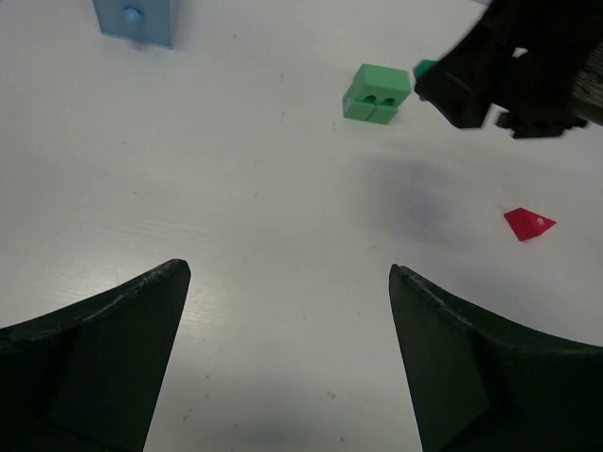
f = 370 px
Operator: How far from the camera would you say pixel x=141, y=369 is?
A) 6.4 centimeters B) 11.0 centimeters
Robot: B
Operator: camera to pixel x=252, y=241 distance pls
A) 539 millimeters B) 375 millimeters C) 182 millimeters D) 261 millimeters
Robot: B
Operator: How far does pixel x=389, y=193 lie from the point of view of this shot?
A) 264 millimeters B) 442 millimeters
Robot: B
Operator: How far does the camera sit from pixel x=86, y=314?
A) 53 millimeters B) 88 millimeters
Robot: B
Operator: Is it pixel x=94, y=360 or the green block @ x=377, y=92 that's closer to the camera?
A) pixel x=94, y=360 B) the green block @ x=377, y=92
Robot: A
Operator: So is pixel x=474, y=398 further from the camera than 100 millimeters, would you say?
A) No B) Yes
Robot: A
